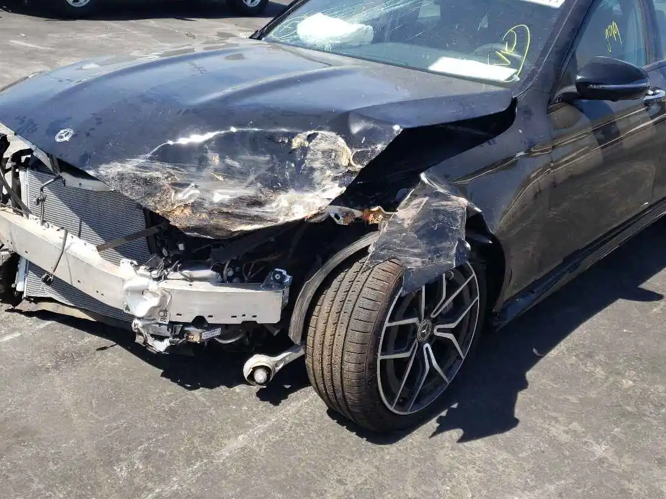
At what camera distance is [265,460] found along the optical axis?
303cm

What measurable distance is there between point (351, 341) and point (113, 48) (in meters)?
7.66

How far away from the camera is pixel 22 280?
12.0ft

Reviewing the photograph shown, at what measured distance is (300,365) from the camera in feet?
12.0

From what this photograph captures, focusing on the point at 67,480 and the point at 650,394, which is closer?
the point at 67,480

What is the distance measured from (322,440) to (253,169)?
109 centimetres

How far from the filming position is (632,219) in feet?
14.8

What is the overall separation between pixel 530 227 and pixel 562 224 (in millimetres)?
366

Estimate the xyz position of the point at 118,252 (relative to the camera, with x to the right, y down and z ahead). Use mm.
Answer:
(-819, 11, 3127)

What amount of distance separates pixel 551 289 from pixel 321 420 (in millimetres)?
1308

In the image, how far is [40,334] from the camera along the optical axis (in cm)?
369

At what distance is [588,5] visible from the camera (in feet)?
12.5

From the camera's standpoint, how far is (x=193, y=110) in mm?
3059

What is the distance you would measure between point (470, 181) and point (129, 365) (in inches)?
64.8

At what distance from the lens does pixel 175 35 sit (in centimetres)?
1082

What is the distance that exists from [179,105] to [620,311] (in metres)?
2.73

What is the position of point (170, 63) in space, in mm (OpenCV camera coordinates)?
(-742, -852, 3686)

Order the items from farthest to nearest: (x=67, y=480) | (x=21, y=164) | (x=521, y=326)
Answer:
1. (x=521, y=326)
2. (x=21, y=164)
3. (x=67, y=480)

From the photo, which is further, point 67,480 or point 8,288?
point 8,288

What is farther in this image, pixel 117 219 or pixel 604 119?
pixel 604 119

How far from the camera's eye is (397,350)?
311 cm

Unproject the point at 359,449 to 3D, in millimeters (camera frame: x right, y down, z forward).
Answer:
(101, 766, 3152)

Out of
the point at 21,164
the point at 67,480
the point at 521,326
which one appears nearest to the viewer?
the point at 67,480
